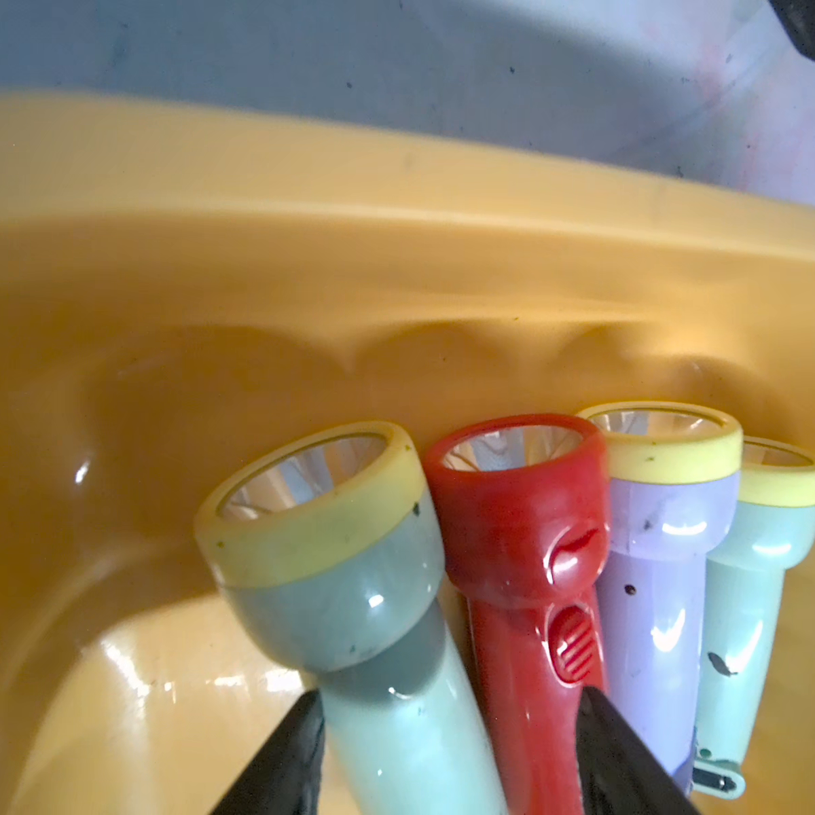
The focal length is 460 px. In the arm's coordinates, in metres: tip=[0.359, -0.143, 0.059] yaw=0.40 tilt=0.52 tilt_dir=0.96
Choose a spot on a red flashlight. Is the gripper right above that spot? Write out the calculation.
Red flashlight: at (516, 473)
Spot straight below the gripper: (446, 689)
Offset right in the picture ≈ 0.016 m
Offset up in the picture ≈ 0.042 m
Picture right, in the arm's axes = (cos(yaw), sin(yaw)) = (cos(0.40), sin(0.40)) = (0.921, 0.389)
Picture up, in the arm's axes = (-sin(yaw), cos(yaw)) = (-0.389, 0.921)
Move = offset right * picture right + offset up * picture up = 0.016 * (0.921, 0.389) + 0.042 * (-0.389, 0.921) = (-0.002, 0.045) m
Goal = tip + move = (0.359, -0.143) + (-0.002, 0.045) = (0.357, -0.098) m
Distance to move = sqrt((-0.002)^2 + 0.045^2) = 0.045 m
Lined up (within 0.02 m)? 0.045 >= 0.02, so no
